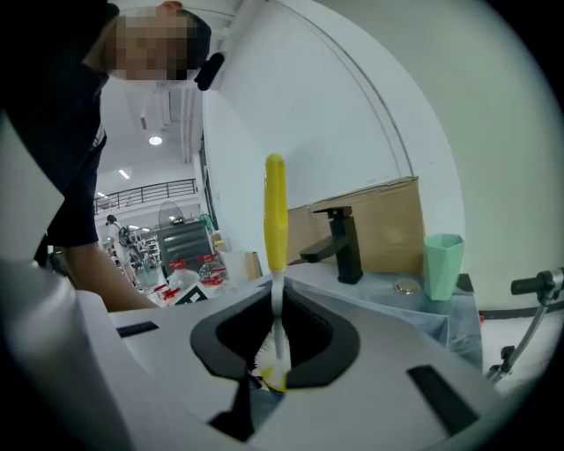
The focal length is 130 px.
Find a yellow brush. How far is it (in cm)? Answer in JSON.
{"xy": [275, 229], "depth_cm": 10.2}
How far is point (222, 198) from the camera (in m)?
1.58
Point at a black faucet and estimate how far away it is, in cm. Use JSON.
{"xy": [341, 243], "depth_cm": 23.9}
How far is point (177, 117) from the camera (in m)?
3.31
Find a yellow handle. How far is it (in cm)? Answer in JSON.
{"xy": [277, 207], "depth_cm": 10.0}
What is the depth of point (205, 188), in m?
4.38
